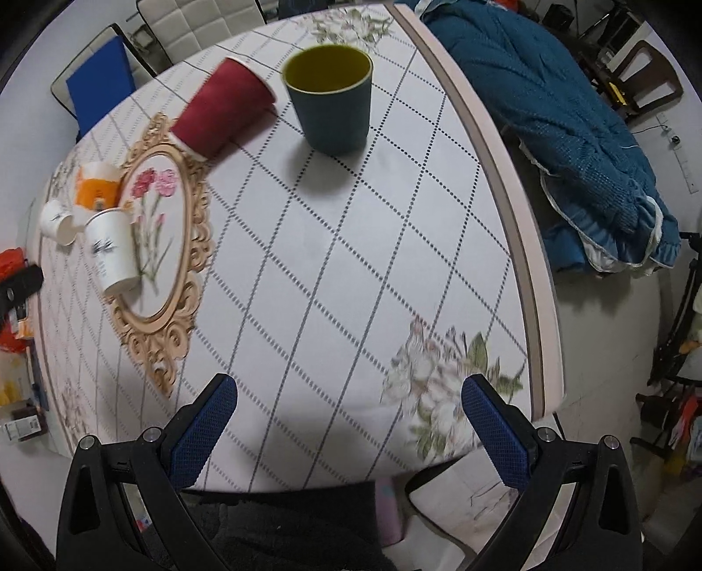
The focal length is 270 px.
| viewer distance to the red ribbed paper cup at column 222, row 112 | 0.201 meters |
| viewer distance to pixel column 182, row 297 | 0.252 meters |
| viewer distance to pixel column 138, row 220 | 0.259 meters |
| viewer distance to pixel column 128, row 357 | 0.254 meters |
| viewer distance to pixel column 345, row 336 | 0.242 meters |
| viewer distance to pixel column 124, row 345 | 0.255 meters |
